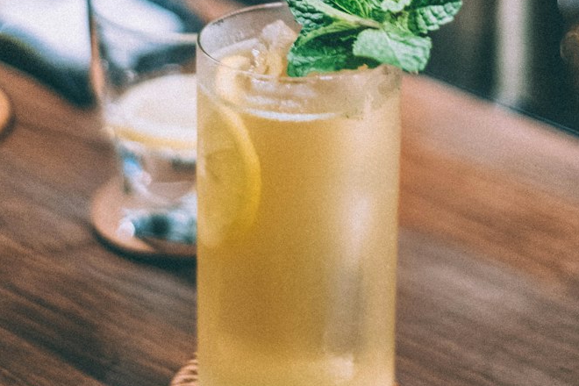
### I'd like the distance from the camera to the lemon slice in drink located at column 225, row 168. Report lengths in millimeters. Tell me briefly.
731 millimeters from the camera.

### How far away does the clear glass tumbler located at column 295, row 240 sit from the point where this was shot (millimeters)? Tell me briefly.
Close to 721 millimeters.

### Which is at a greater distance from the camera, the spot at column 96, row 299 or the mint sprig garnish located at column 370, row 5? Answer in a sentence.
The spot at column 96, row 299 is deeper.

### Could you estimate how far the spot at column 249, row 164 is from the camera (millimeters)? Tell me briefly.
Roughly 722 millimeters.

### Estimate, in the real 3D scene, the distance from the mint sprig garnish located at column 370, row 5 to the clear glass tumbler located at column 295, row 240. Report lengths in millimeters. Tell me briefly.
Just about 80 millimeters.

